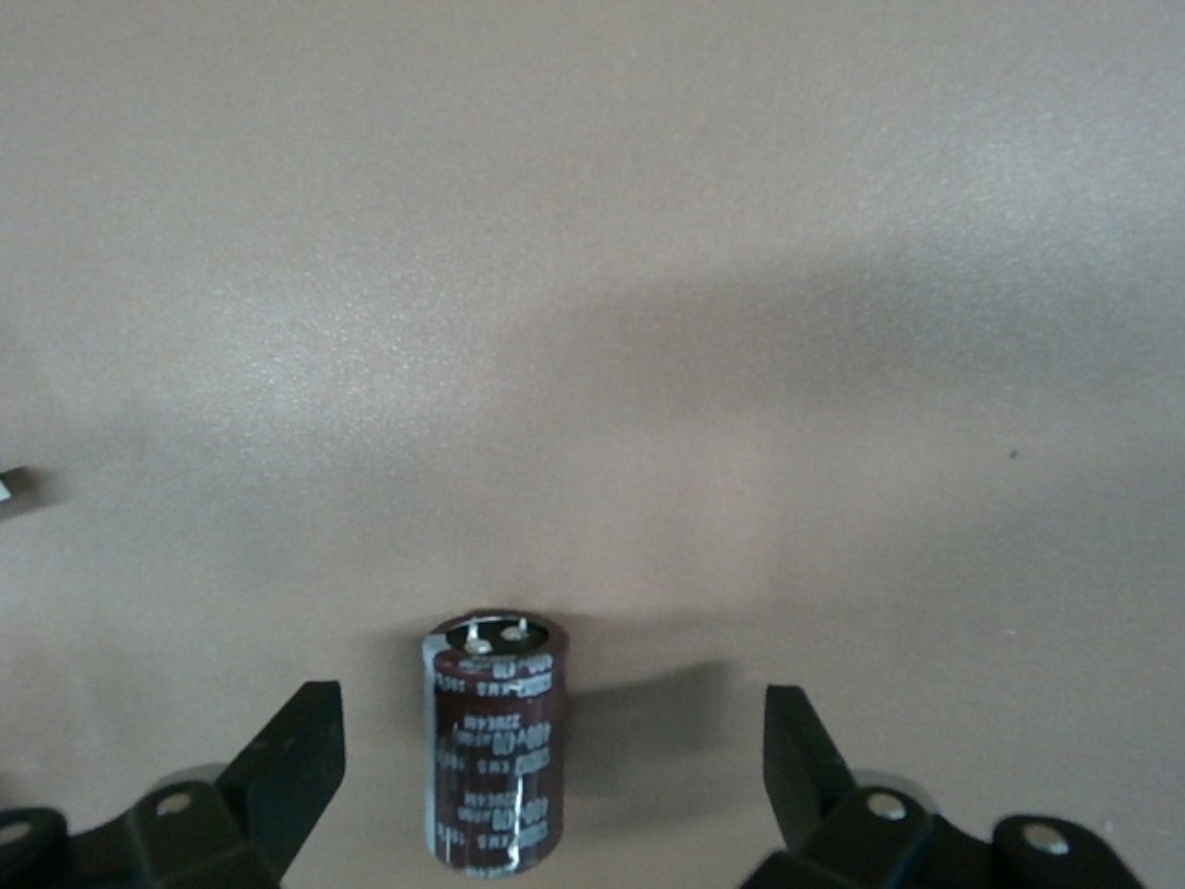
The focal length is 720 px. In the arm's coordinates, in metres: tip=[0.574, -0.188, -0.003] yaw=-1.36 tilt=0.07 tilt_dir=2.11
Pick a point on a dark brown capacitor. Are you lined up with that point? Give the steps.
Dark brown capacitor: at (498, 751)
Spot straight below the gripper: (553, 723)
Error right in the picture ≈ -0.008 m
Error up in the picture ≈ 0.008 m (as if seen from straight overhead; perspective puts the point's pixel below the landing spot)
Picture right, in the arm's axes = (cos(yaw), sin(yaw)) = (cos(-1.36), sin(-1.36)) = (0.209, -0.978)
Picture up, in the arm's axes = (-sin(yaw), cos(yaw)) = (0.978, 0.209)
Move = error right · picture right + error up · picture up = -0.008 · (0.209, -0.978) + 0.008 · (0.978, 0.209) = (0.006, 0.009) m
Goal = tip + move = (0.574, -0.188) + (0.006, 0.009) = (0.580, -0.179) m
Length of the move = √(0.006² + 0.009²) = 0.011 m
Lined up (within 0.02 m)? 0.011 < 0.02, so yes
